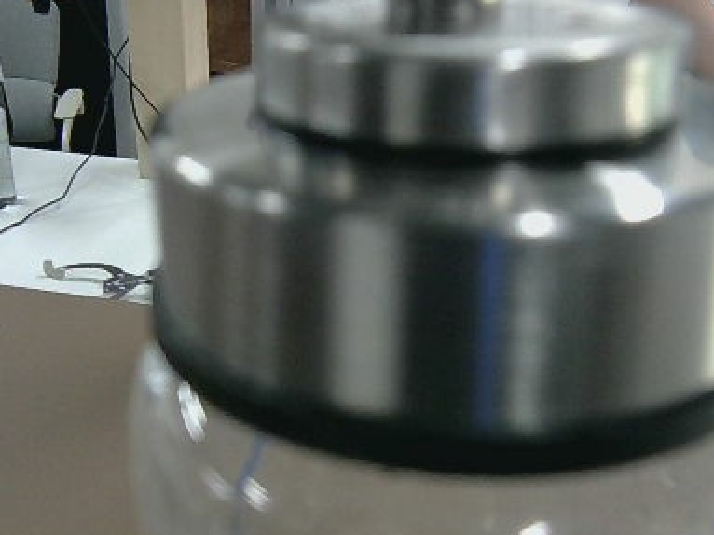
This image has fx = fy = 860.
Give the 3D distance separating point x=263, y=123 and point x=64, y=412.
34.9 centimeters
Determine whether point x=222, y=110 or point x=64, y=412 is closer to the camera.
Point x=222, y=110
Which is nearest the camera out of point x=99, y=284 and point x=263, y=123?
Point x=263, y=123
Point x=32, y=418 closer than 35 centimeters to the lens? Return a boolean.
False
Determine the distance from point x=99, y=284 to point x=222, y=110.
65.6 centimeters
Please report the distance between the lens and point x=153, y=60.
134.2 centimeters
